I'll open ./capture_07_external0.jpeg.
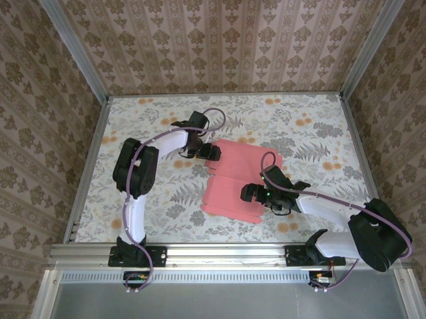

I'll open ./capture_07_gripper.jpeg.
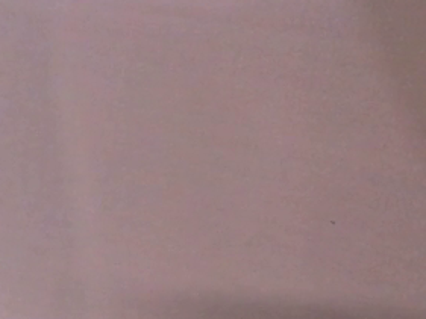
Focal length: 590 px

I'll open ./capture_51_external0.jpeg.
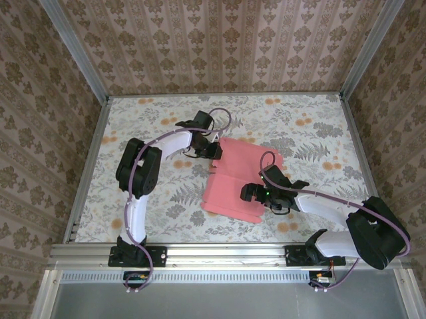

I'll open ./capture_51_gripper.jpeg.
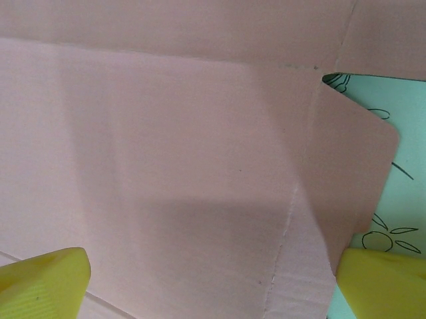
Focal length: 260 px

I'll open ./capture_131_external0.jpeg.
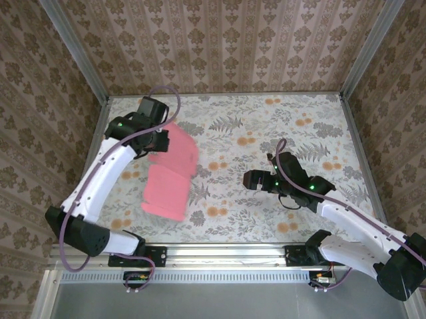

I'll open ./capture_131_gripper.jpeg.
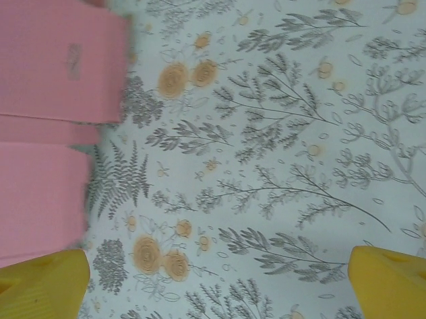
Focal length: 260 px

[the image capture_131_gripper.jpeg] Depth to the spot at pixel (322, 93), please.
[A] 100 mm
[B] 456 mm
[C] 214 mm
[C] 214 mm
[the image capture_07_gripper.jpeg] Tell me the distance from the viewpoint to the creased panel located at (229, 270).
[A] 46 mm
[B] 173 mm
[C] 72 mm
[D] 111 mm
[D] 111 mm
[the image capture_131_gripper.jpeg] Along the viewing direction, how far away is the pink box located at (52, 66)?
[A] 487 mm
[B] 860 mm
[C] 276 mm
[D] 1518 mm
[C] 276 mm
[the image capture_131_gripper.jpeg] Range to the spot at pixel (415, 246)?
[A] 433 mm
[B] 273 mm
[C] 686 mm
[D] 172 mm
[D] 172 mm
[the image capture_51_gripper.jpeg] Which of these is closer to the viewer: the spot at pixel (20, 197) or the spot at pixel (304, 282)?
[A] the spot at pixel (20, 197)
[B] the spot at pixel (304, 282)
[B] the spot at pixel (304, 282)
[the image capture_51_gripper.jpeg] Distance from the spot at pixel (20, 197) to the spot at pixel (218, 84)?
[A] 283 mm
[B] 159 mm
[B] 159 mm
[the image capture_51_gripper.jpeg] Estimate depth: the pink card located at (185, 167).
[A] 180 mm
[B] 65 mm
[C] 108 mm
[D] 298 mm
[C] 108 mm
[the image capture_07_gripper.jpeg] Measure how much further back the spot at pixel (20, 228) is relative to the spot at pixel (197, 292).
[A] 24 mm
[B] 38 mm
[A] 24 mm
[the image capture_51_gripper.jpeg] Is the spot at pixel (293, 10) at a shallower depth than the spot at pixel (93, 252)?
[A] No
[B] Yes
[B] Yes
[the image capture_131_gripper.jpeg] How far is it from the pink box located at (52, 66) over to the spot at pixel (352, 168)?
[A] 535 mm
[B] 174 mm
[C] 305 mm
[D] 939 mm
[C] 305 mm
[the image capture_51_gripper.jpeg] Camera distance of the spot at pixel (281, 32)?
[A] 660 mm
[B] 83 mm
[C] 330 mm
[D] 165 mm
[B] 83 mm
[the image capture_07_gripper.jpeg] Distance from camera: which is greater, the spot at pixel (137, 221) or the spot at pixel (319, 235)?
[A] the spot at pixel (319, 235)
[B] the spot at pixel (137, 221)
[B] the spot at pixel (137, 221)
